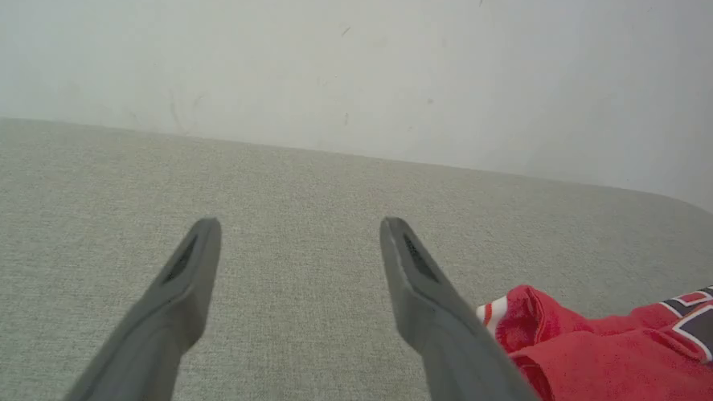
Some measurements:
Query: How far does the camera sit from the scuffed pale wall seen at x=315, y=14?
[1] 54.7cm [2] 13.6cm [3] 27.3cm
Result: 1
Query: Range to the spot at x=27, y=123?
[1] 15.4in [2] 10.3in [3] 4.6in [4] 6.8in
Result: 1
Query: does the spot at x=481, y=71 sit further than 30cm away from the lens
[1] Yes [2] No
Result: 1
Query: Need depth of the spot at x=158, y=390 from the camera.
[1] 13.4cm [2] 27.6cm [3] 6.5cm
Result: 3
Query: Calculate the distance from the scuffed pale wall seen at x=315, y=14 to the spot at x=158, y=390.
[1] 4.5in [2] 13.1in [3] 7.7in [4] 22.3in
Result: 4
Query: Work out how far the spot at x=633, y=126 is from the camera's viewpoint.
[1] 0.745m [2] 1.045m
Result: 1
